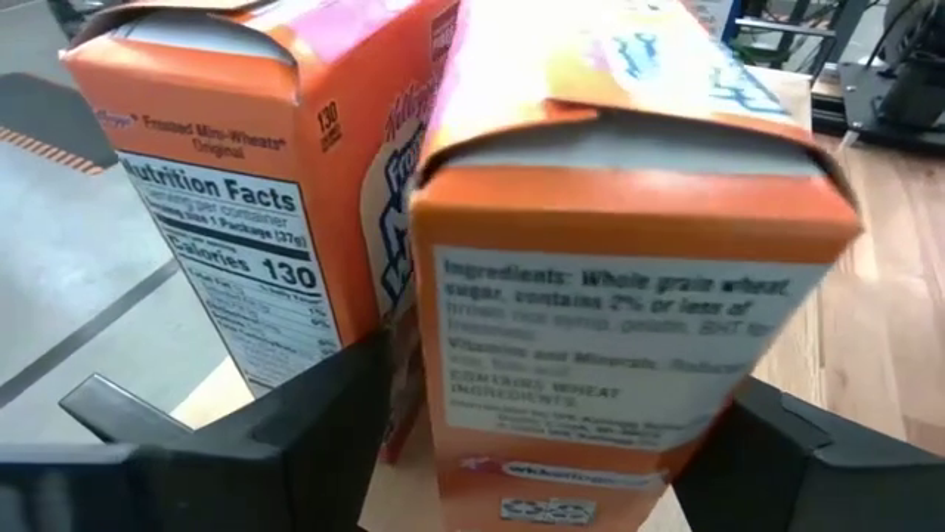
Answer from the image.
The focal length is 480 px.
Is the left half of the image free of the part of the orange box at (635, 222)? yes
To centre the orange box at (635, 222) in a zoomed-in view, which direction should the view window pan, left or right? right
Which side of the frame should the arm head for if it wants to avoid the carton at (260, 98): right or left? right
